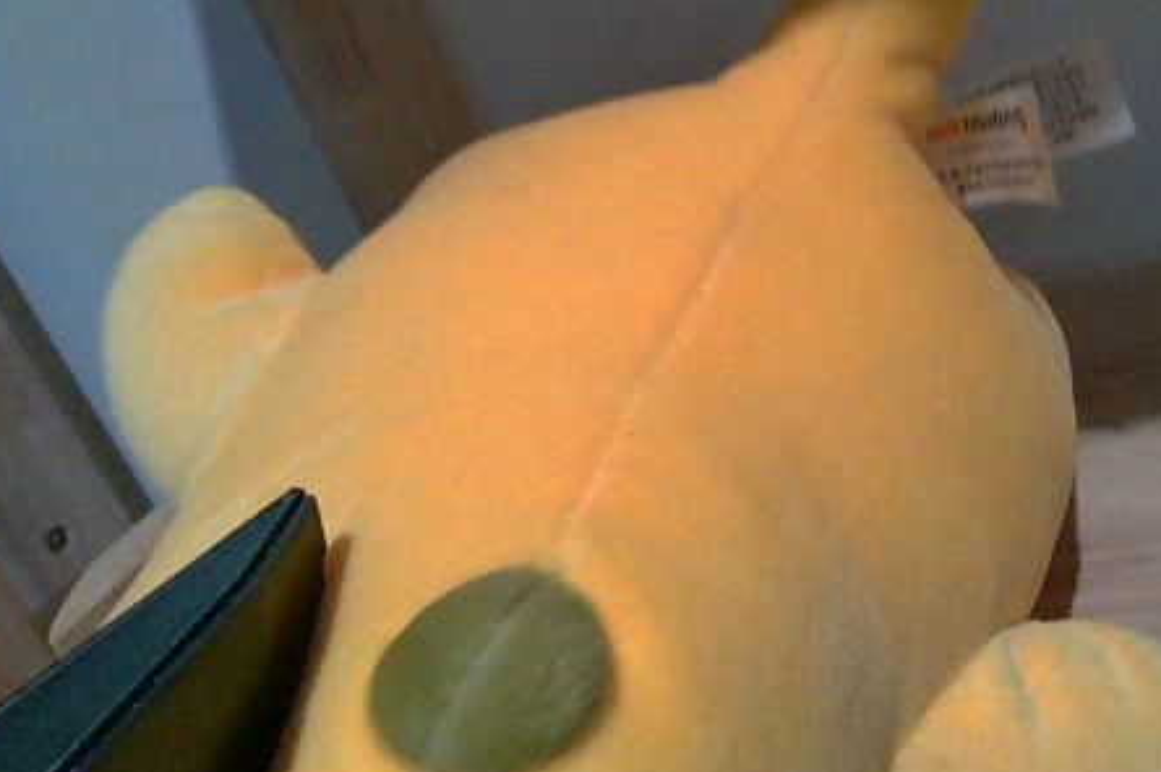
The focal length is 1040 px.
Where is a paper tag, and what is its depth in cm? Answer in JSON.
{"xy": [984, 144], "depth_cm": 19.3}
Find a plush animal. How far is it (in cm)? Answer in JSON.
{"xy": [679, 426], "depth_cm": 11.3}
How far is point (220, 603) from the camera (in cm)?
8.2
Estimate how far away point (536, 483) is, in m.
0.10
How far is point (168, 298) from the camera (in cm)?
17.4
